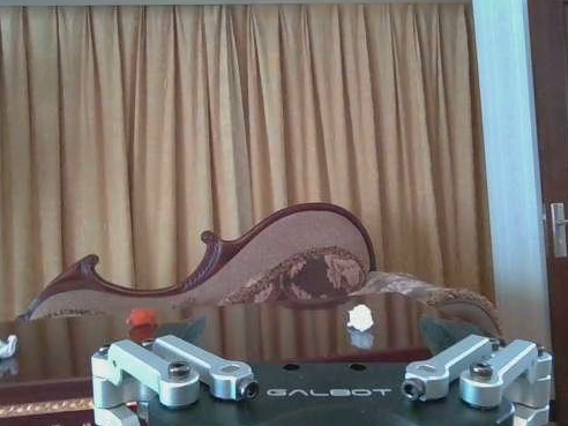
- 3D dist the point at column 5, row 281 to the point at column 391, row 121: 2.50 m
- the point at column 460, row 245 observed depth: 2.91 m
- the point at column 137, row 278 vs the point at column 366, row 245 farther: The point at column 137, row 278
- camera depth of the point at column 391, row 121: 2.87 m
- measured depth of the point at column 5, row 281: 2.60 m
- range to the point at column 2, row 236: 2.60 m
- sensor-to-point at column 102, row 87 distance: 2.69 m
